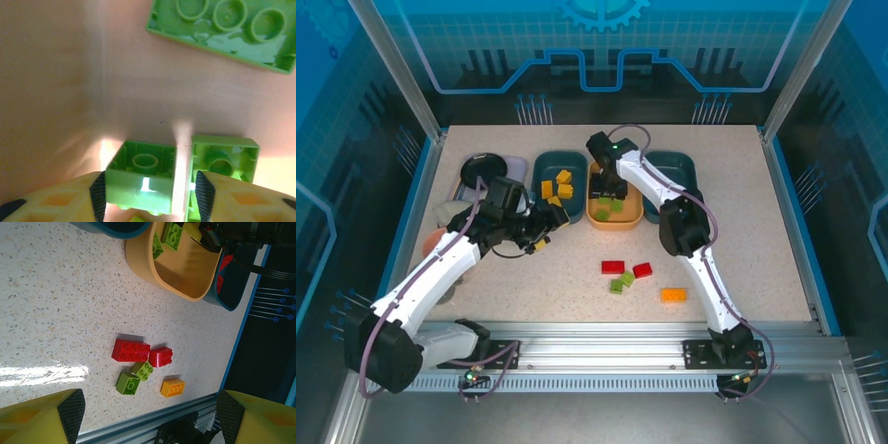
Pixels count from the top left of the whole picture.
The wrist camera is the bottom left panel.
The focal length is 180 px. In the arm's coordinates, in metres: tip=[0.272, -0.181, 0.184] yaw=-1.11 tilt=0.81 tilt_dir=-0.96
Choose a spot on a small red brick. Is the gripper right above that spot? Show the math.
Small red brick: at (161, 356)
Going straight down, the gripper lands at: (44, 325)
Offset right in the image ≈ 0.185 m
Offset up in the image ≈ -0.103 m
Image right, in the arm's axes = (cos(yaw), sin(yaw)) = (cos(-1.11), sin(-1.11)) = (0.445, -0.896)
Image up, in the arm's axes = (-sin(yaw), cos(yaw)) = (0.896, 0.445)
Move = offset right * image right + offset up * image up = 0.185 * (0.445, -0.896) + (-0.103) * (0.896, 0.445) = (-0.010, -0.212) m
New position = tip + move = (0.272, -0.181) + (-0.010, -0.212) = (0.262, -0.393) m
Length of the move = sqrt((-0.010)^2 + (-0.212)^2) = 0.212 m
Lined up (within 0.02 m)? 0.212 >= 0.02, so no
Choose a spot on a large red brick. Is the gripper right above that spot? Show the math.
Large red brick: at (131, 350)
Going straight down, the gripper lands at: (44, 325)
Offset right in the image ≈ 0.111 m
Offset up in the image ≈ -0.064 m
Image right, in the arm's axes = (cos(yaw), sin(yaw)) = (cos(-1.11), sin(-1.11)) = (0.445, -0.896)
Image up, in the arm's axes = (-sin(yaw), cos(yaw)) = (0.896, 0.445)
Move = offset right * image right + offset up * image up = 0.111 * (0.445, -0.896) + (-0.064) * (0.896, 0.445) = (-0.008, -0.128) m
New position = tip + move = (0.272, -0.181) + (-0.008, -0.128) = (0.264, -0.309) m
Length of the move = sqrt((-0.008)^2 + (-0.128)^2) = 0.128 m
Lined up (within 0.02 m)? 0.128 >= 0.02, so no
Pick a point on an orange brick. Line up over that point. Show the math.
Orange brick: at (172, 387)
Going straight down, the gripper lands at: (44, 325)
Offset right in the image ≈ 0.223 m
Offset up in the image ≈ -0.198 m
Image right, in the arm's axes = (cos(yaw), sin(yaw)) = (cos(-1.11), sin(-1.11)) = (0.445, -0.896)
Image up, in the arm's axes = (-sin(yaw), cos(yaw)) = (0.896, 0.445)
Move = offset right * image right + offset up * image up = 0.223 * (0.445, -0.896) + (-0.198) * (0.896, 0.445) = (-0.078, -0.288) m
New position = tip + move = (0.272, -0.181) + (-0.078, -0.288) = (0.194, -0.469) m
Length of the move = sqrt((-0.078)^2 + (-0.288)^2) = 0.298 m
Already lined up (within 0.02 m)? 0.298 >= 0.02, so no
